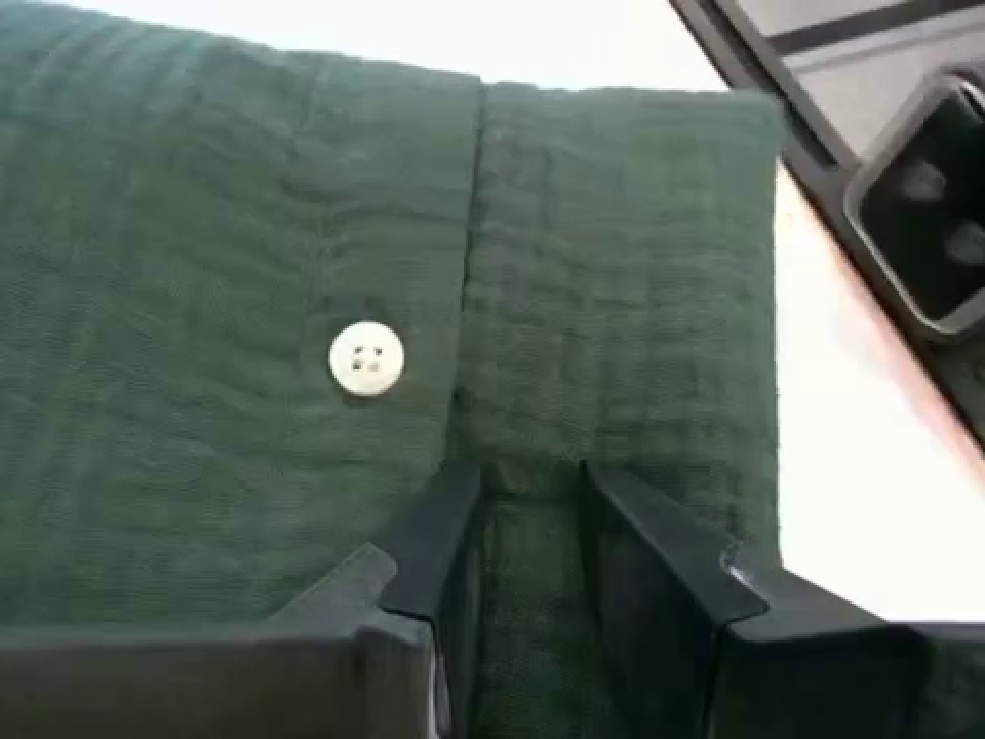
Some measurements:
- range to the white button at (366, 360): 0.129 m.
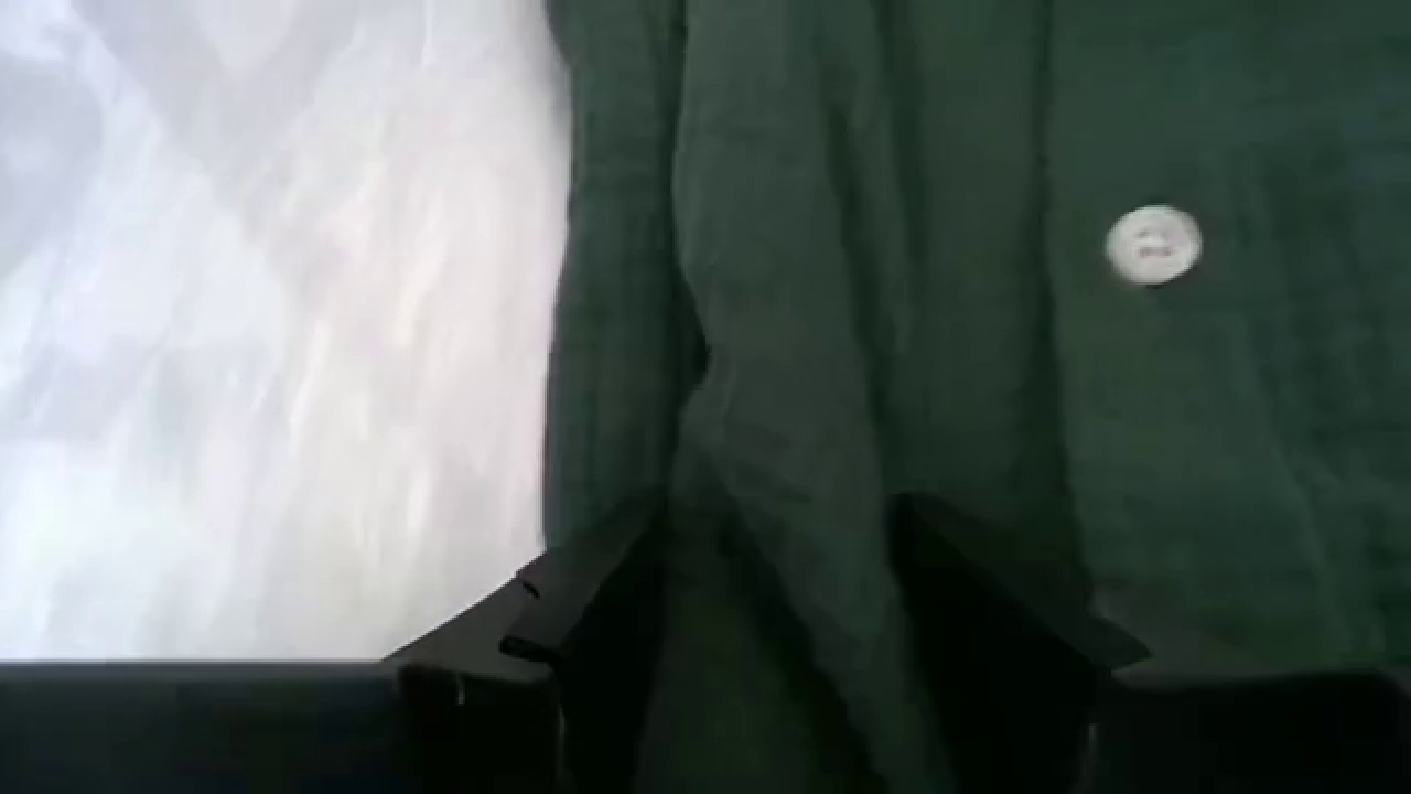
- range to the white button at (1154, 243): 0.107 m.
